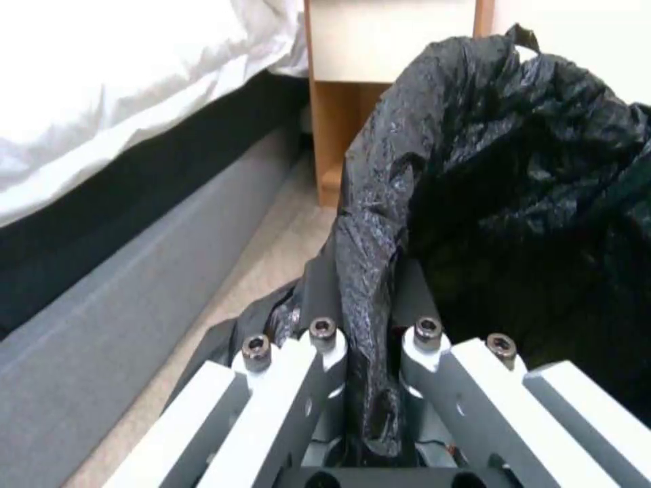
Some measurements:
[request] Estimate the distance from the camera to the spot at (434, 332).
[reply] Looking through the camera, the spot at (434, 332) is about 89 mm away.
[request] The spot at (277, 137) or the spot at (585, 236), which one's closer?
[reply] Looking at the spot at (585, 236) and the spot at (277, 137), the camera sits closer to the spot at (585, 236).
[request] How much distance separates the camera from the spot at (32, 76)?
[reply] The depth of the spot at (32, 76) is 370 mm.
